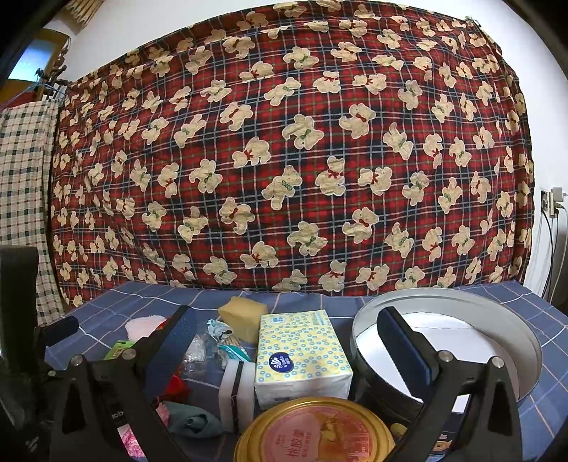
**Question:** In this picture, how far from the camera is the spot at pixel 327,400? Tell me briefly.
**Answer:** Relative to the camera, the spot at pixel 327,400 sits at a depth of 14.0 cm.

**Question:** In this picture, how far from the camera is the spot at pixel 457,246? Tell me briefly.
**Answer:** Relative to the camera, the spot at pixel 457,246 sits at a depth of 41.1 cm.

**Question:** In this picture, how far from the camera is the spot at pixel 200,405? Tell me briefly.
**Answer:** Relative to the camera, the spot at pixel 200,405 sits at a depth of 17.6 cm.

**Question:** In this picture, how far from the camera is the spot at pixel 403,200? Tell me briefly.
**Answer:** Relative to the camera, the spot at pixel 403,200 sits at a depth of 39.9 cm.

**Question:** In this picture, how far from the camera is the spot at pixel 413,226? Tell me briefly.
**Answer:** Relative to the camera, the spot at pixel 413,226 sits at a depth of 41.8 cm.

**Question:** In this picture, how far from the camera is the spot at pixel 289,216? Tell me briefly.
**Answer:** Relative to the camera, the spot at pixel 289,216 sits at a depth of 42.1 cm.

